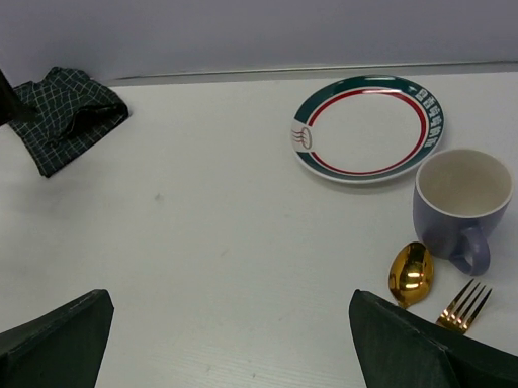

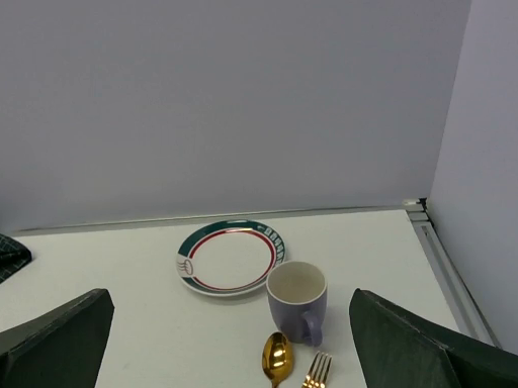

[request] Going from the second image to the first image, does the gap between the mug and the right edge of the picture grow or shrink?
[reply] shrink
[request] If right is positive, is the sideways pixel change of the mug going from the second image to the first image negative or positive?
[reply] positive
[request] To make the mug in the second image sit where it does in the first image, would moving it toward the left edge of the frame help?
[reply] no
